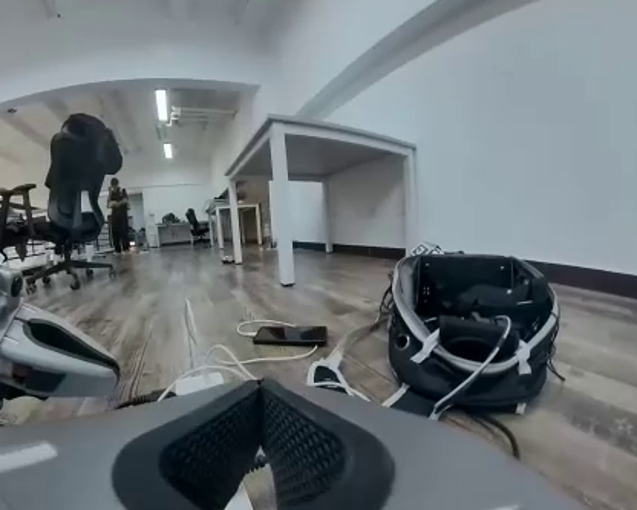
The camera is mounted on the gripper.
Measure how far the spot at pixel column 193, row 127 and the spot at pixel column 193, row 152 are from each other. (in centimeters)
~84.6 centimeters
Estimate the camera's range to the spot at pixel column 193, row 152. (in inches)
210.7 inches.
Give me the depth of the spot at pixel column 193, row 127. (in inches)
It's 183.4 inches away.
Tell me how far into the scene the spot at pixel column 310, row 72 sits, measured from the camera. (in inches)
It's roughly 77.3 inches from the lens.
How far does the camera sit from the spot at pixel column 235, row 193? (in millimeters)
Looks like 1781 millimeters.
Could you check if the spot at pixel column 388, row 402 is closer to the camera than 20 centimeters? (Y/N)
N
